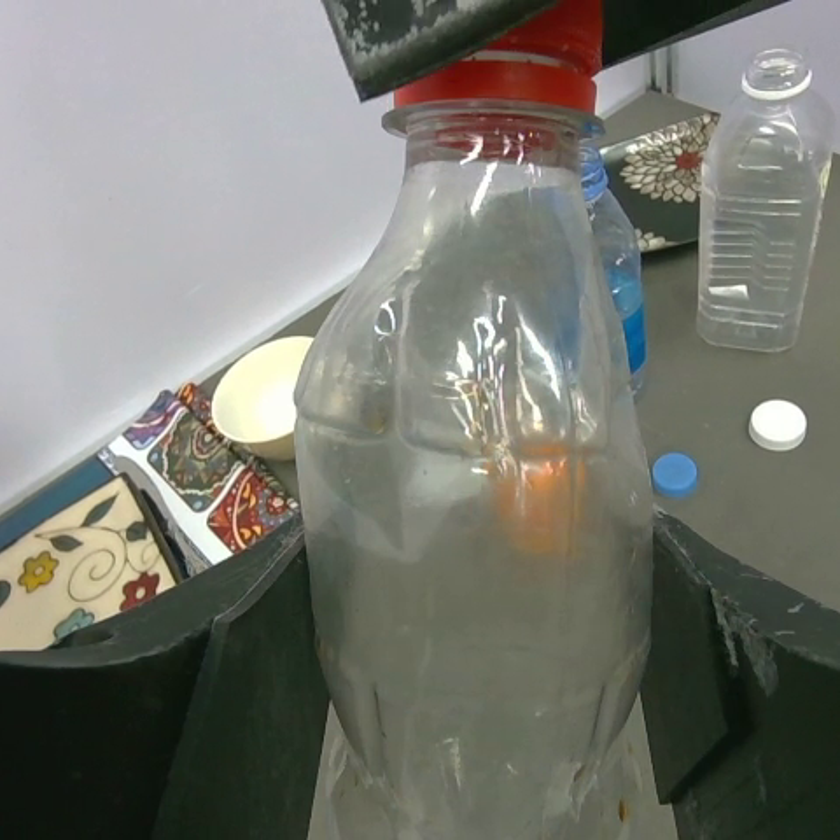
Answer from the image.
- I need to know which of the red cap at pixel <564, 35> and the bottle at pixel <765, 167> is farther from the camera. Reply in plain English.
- The bottle is the farther one.
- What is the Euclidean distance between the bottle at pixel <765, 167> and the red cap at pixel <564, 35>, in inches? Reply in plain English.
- approx 16.2 inches
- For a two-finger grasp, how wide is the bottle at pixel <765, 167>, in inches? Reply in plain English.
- I'd say 3.1 inches.
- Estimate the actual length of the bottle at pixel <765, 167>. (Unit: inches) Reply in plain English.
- around 8.8 inches
